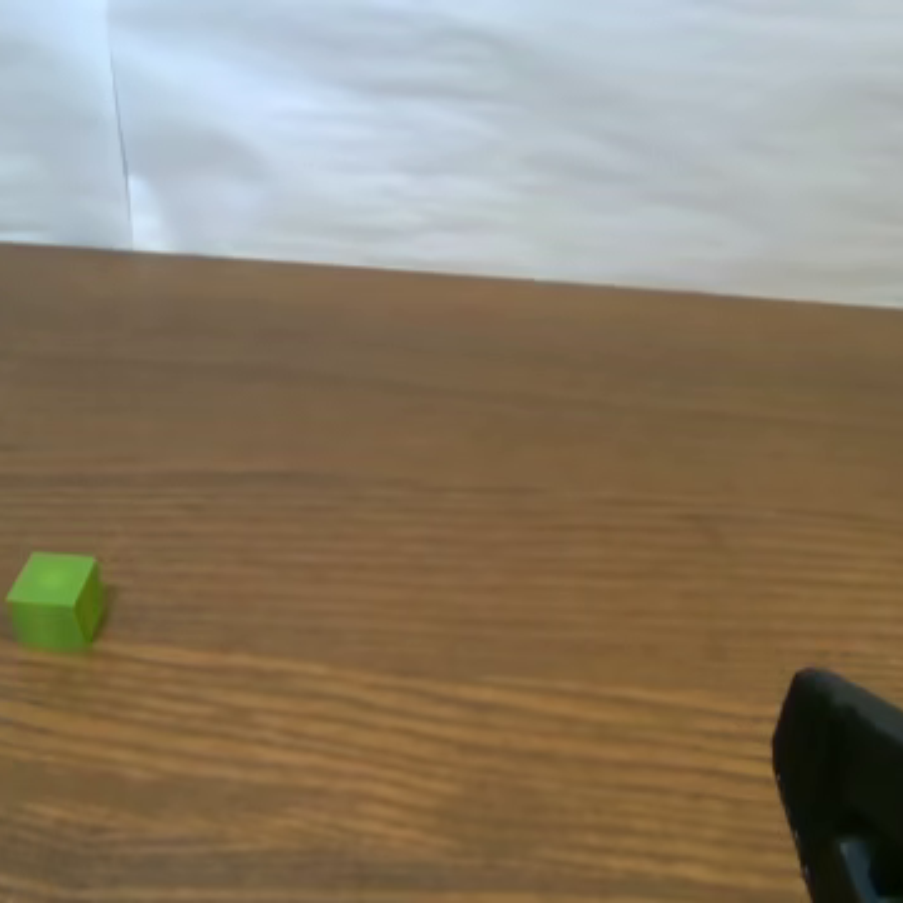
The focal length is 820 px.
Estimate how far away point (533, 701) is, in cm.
31.2
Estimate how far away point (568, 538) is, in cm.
39.3
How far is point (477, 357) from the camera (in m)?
0.535
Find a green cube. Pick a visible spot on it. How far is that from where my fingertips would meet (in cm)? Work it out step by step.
Where the fingertips would meet: at (372, 712), depth ≈ 9.9 cm
Green cube: at (56, 603), depth ≈ 31.0 cm
Ahead = object depth − fingertip depth = 31.0 − 9.9 = 21.1 cm
Right of the fingertips ≈ -11.9 cm
Down from the fingertips ≈ 2.4 cm
Straight-line distance = √(ahead² + right² + down²) = √(21.1² + (-11.9)² + 2.4²) = 24.3 cm
